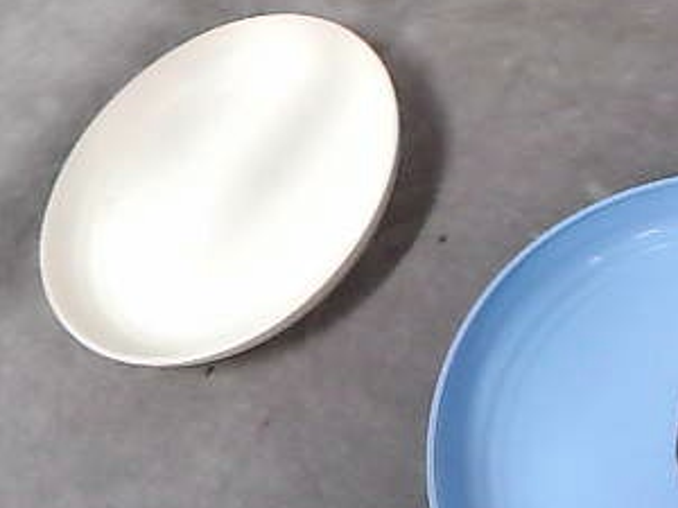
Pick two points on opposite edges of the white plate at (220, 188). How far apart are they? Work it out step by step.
Actual span ≈ 19.5 cm
Edge pixels: (69, 330), (378, 56)
Span in pixels = √((378 - 69)² + (330 - 56)²) = 413 px
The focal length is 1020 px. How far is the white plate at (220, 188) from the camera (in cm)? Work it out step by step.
Distance from the camera = focal length × actual span / span in pixels = 1020 × 19.5 / 413 = 48.2 cm
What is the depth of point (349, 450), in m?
0.406
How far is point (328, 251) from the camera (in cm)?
45.4
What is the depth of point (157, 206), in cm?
52.9
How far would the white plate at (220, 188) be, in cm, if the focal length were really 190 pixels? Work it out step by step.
Distance from the camera = focal length × actual span / span in pixels = 190 × 19.5 / 413 = 9.0 cm
